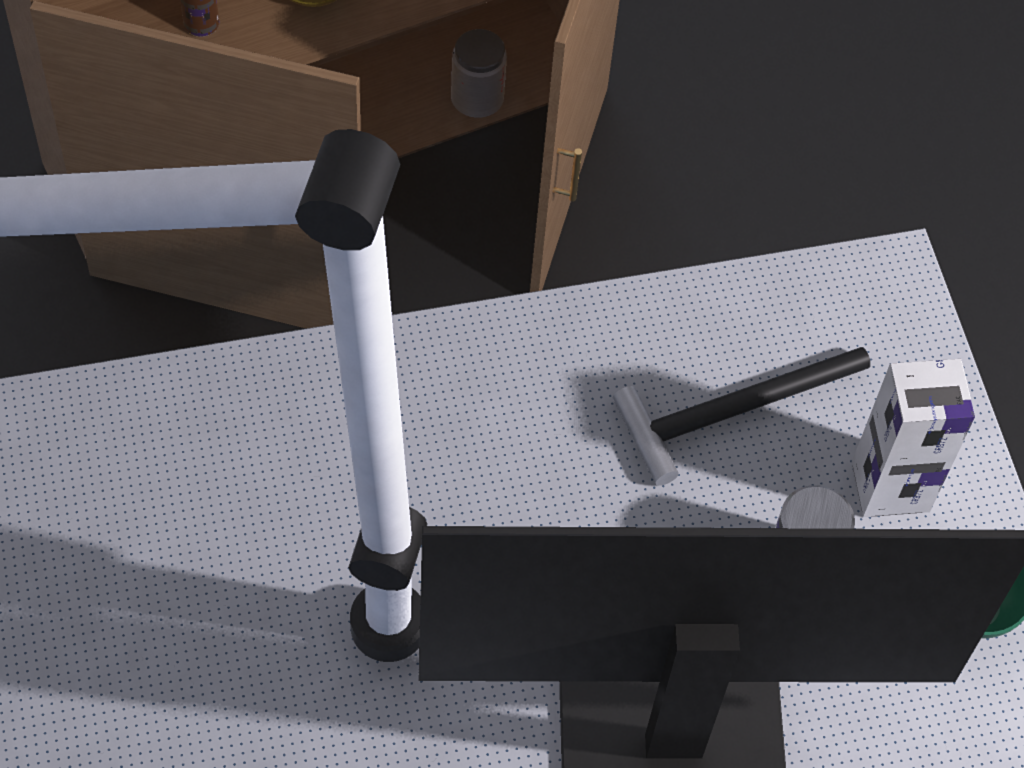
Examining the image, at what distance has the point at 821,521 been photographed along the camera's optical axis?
7.047 feet

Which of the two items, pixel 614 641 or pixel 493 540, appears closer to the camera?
pixel 493 540

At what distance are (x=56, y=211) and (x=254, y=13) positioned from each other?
1.69 metres

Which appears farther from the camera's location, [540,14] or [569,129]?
[540,14]

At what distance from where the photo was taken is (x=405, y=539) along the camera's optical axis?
1983mm

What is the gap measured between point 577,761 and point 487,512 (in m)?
0.29

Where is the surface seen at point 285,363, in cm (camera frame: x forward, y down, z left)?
(233.7, -2.2, 24.4)

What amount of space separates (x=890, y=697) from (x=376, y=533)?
1.894 ft

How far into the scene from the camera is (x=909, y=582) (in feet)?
6.02

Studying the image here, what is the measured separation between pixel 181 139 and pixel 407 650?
3.577ft

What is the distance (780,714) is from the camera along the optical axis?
7.059 ft

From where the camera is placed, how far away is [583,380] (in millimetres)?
2343

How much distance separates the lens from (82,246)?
3377 mm

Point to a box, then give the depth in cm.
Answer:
(912, 437), 212.7 cm

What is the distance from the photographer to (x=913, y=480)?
7.254ft

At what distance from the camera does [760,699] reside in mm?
2158

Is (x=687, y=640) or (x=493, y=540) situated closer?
(x=493, y=540)

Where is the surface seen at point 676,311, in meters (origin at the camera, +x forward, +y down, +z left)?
(2.392, -0.080, -0.181)
